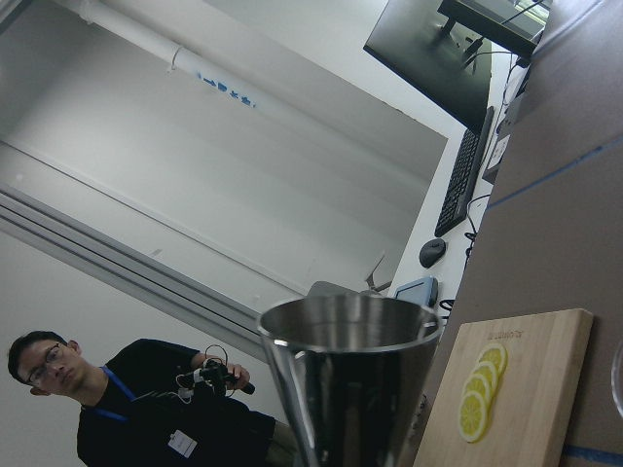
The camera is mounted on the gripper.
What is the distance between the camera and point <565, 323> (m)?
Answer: 0.49 metres
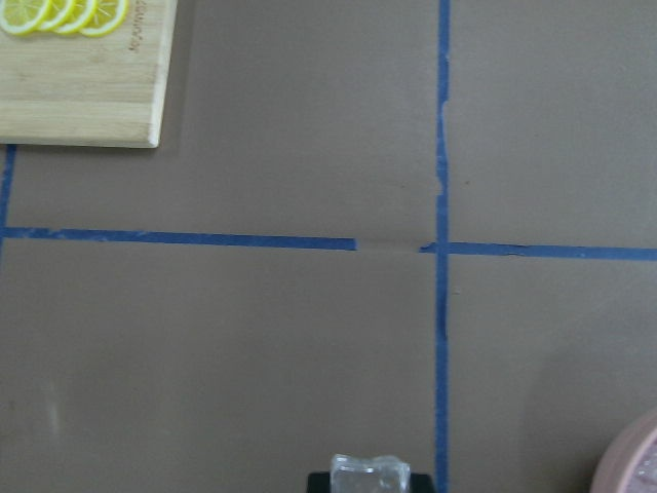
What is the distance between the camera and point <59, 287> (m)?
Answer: 0.42 metres
